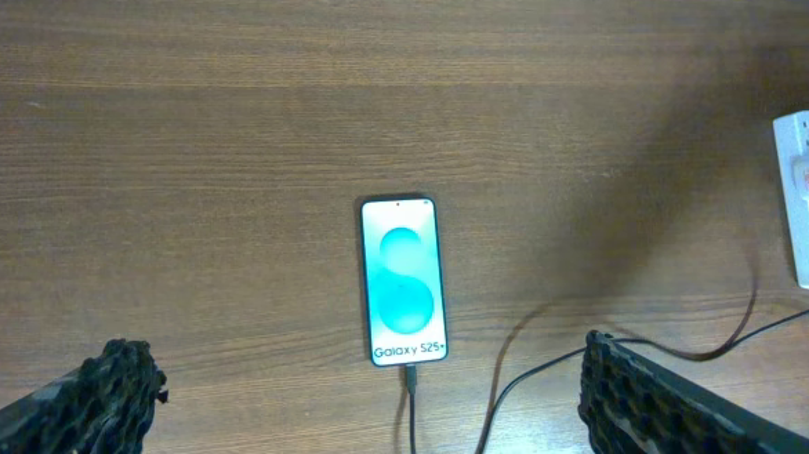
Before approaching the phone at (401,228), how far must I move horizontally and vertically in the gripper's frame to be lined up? 2.8 cm to the right, 14.2 cm down
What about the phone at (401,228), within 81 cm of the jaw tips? Yes
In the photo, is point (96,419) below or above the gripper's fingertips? Below
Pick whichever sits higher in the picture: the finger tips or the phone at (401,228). The phone at (401,228)
